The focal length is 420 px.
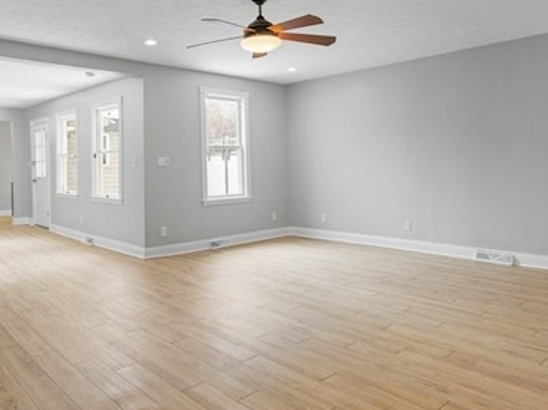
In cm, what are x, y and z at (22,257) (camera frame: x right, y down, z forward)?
(-370, 76, 594)

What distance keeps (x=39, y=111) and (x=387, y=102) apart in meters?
7.28

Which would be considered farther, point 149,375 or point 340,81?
point 340,81

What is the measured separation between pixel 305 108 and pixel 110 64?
3481mm

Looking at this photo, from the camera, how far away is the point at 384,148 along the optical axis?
21.6ft

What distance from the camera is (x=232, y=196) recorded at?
23.0ft

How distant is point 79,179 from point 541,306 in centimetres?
689

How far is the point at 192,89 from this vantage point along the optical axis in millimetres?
6248

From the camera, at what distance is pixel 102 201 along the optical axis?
6700 millimetres

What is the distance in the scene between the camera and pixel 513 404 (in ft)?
8.06

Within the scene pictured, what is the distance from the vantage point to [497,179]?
5.65 meters

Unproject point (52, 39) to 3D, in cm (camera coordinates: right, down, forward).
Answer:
(-254, -190, 441)

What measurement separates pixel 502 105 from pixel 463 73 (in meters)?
0.66

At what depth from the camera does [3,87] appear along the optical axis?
6752mm

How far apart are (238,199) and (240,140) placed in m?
1.03

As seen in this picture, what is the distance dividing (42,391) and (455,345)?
270 centimetres

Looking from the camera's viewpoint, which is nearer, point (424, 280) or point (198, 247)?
point (424, 280)

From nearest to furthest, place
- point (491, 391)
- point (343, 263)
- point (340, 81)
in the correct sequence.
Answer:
1. point (491, 391)
2. point (343, 263)
3. point (340, 81)

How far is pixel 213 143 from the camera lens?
6.78 metres

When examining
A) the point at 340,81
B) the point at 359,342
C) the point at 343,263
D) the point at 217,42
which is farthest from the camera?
the point at 340,81

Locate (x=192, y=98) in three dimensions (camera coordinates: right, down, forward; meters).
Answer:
(-1.27, -1.67, 6.27)

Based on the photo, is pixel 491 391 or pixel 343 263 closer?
pixel 491 391

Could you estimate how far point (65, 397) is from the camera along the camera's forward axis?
2.36 m
